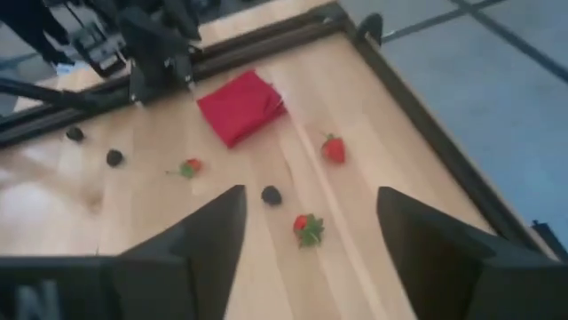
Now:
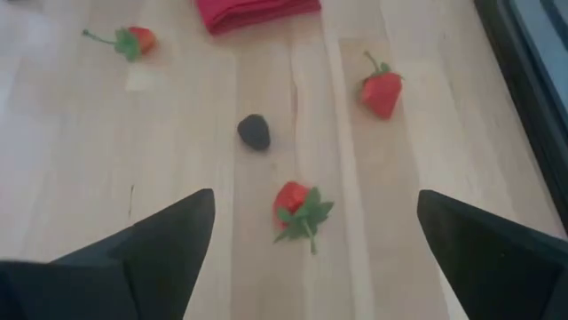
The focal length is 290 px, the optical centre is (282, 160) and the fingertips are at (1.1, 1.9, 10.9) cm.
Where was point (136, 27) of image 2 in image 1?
[189, 159]
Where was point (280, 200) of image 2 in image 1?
[296, 226]
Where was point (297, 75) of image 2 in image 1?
[285, 154]
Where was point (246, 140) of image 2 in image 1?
[267, 201]
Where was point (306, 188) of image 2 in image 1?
[306, 215]
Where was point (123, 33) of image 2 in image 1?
[184, 165]
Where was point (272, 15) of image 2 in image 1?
[262, 125]
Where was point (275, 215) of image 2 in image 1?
[295, 236]
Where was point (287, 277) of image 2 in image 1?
[312, 267]
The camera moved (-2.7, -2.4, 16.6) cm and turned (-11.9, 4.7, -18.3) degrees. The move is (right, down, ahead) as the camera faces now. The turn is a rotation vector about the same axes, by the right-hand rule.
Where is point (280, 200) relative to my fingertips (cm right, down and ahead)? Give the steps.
Same point in image 1: (296, 226)
Lens distortion: small
Corrected for the turn = (296, 226) rotated by (11.9, -4.7, 18.3) degrees = (261, 163)
Disparity in y = 163 - 200 = -37 px
Pixels from centre = 163 - 160 = 3 px
Depth = (focal length · move down - pixels from centre · move ahead) / disparity = (290 · (-2.4) - 3 · 16.6) / (-37) = (-696 - 49.8) / (-37) = -745.8 / (-37) = 20.2 cm
Right of the camera = (x - centre x) · depth / focal length = (280 - 282) · 20.2 / 290 = -0.1 cm
Down from the camera = (y - centre y) · depth / focal length = (200 - 160) · 20.2 / 290 = 2.8 cm
From the fingertips = (right, down, depth) - fingertips = (-0.1, 2.8, 20.2) - (1.1, 1.9, 10.9) = (-1.2, 0.9, 9.3) cm
Between the fingers? no
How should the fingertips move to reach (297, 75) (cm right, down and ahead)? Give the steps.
Same point in image 1: (285, 154)
Lens distortion: small, but the point shifts too little to triangulate reliably
Depth ≈ 25.7 cm
Right of the camera = (x - centre x) · depth / focal length = (297 - 282) · 25.7 / 290 = 1.3 cm
Down from the camera = (y - centre y) · depth / focal length = (75 - 160) · 25.7 / 290 = -7.5 cm
From the fingertips = (right, down, depth) - fingertips = (1.3, -7.5, 25.7) - (1.1, 1.9, 10.9) = (0.2, -9.4, 14.8) cm
Between the fingers? no
